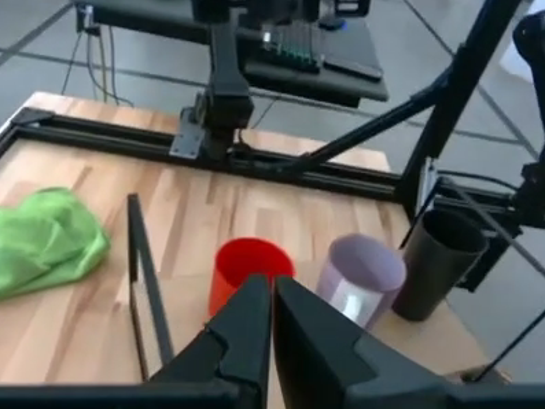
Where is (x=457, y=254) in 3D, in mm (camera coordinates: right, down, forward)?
(202, 55, 506)

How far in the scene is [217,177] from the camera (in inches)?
32.04

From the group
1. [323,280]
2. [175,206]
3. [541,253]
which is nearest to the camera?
[323,280]

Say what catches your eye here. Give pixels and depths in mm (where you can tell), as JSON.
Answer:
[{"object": "purple cup", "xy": [361, 279]}, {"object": "black cup", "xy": [444, 261], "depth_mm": 515}, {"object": "red cup", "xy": [249, 269]}]

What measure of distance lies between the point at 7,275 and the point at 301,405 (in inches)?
21.40

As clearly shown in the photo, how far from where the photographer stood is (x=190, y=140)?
818 mm

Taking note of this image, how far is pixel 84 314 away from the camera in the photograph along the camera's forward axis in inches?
20.91

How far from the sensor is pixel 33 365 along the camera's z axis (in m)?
0.47

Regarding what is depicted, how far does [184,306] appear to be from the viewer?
524 mm

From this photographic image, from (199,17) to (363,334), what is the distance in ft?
1.46

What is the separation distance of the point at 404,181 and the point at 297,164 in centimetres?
20.5

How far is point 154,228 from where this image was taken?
67.7 cm

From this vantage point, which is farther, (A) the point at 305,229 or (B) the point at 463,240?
(A) the point at 305,229

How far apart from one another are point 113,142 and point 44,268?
328 millimetres

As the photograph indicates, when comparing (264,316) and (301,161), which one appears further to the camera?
(301,161)

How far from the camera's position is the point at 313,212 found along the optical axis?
0.80 m

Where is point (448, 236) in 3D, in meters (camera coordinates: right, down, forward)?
(0.213, 0.040, 0.563)

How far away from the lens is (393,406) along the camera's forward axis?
4.5 centimetres
